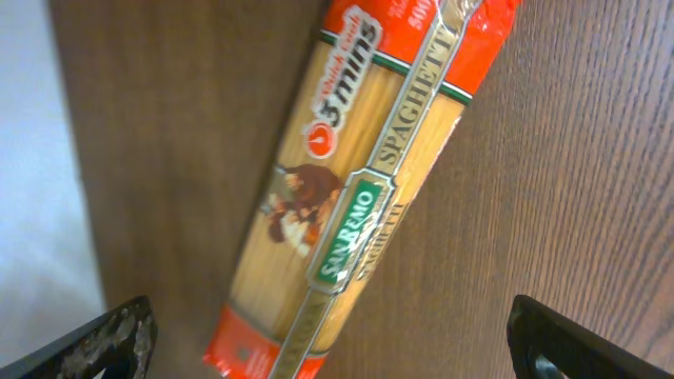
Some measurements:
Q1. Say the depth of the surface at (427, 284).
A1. 0.220 m

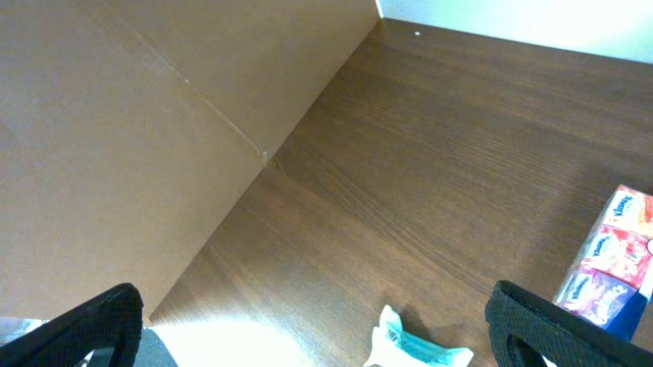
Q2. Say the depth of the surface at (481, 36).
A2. 0.619 m

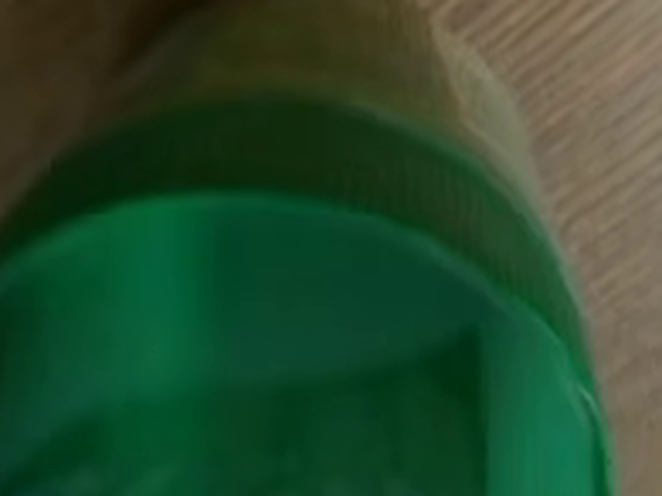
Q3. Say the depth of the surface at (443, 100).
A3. 0.126 m

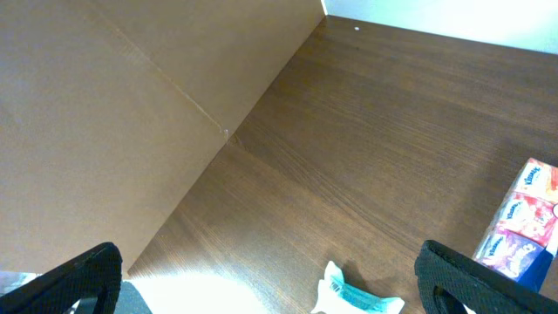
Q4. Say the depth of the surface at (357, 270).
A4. 0.454 m

